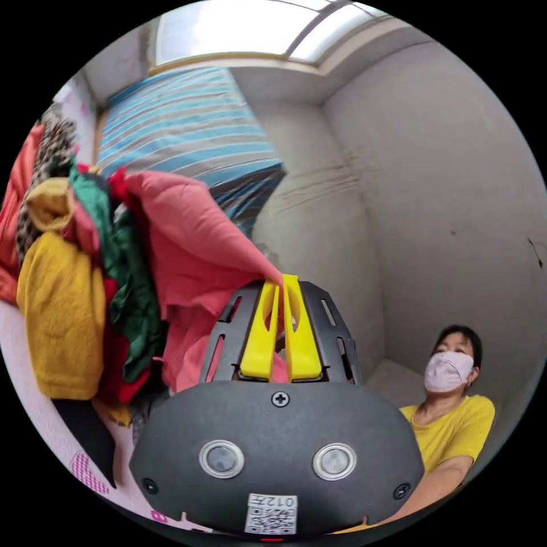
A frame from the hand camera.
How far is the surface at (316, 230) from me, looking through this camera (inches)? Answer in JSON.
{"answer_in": 65.8}

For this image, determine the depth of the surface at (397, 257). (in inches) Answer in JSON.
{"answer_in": 74.1}

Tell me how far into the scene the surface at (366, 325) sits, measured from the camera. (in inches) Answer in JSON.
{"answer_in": 90.3}

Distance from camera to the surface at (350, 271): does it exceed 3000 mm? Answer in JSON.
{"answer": false}

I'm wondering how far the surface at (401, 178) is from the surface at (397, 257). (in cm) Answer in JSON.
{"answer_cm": 108.7}

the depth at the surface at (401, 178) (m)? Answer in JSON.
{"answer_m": 1.300}

